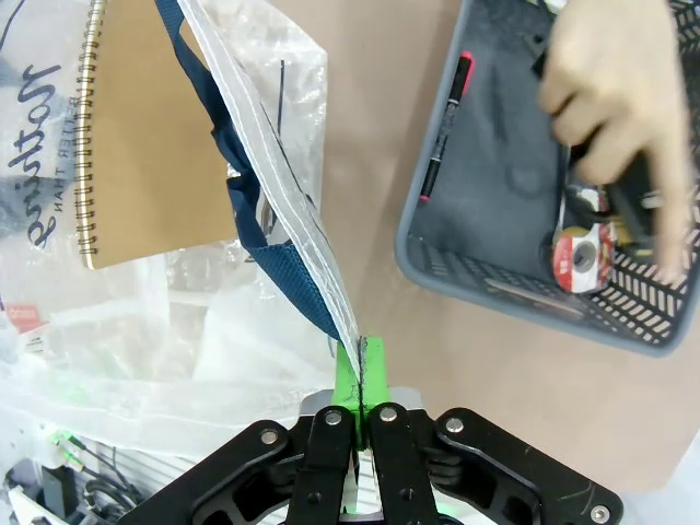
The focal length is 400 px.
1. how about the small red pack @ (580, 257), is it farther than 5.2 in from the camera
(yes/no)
Yes.
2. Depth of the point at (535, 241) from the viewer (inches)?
About 13.0 in.
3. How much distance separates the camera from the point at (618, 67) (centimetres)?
14.7 cm from the camera.
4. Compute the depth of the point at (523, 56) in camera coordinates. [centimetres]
It's about 30.1 cm away.
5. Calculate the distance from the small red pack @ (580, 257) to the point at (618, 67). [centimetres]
approx 20.9 cm
